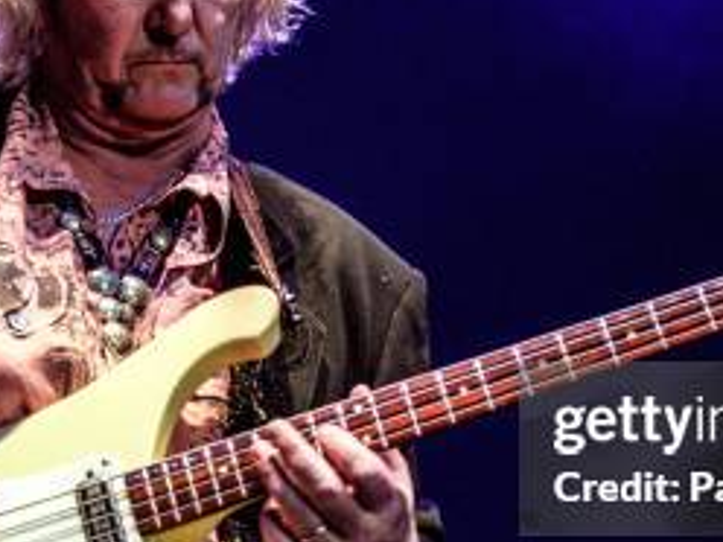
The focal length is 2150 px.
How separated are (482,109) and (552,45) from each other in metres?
0.18

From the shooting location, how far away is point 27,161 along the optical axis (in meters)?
2.41

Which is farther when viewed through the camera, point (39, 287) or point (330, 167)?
point (330, 167)

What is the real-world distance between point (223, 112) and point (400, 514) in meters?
1.97

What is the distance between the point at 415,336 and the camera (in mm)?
2552

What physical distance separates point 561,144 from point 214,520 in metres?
2.03

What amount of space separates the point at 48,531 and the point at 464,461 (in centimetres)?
192

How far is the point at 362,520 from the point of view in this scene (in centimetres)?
216

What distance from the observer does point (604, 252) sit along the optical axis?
4106 millimetres

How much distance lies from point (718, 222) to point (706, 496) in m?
0.54

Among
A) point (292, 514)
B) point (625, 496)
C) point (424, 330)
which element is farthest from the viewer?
point (625, 496)

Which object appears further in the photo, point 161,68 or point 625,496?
point 625,496

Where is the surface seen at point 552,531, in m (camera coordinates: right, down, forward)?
(0.35, 0.48, 3.98)

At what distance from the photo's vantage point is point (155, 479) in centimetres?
222

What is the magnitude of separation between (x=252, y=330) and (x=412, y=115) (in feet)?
6.29

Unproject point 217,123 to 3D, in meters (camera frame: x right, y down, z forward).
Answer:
(-0.17, -0.17, 2.52)

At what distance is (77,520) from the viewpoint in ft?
7.23

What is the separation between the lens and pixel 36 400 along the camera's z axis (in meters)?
2.27

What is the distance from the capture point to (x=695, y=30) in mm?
4145

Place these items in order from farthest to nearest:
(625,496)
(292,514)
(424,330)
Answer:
(625,496) > (424,330) > (292,514)

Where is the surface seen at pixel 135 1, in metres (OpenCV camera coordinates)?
(-0.25, -0.30, 2.41)

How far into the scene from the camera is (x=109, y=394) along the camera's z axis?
7.39 feet

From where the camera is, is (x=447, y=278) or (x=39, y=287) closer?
(x=39, y=287)
